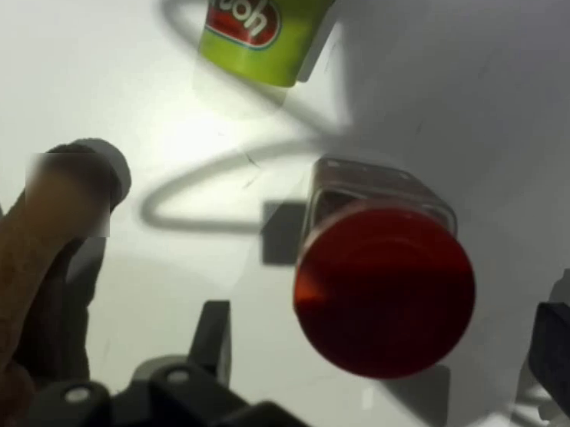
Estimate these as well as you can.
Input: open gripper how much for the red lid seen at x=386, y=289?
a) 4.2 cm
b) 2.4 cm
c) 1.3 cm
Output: a
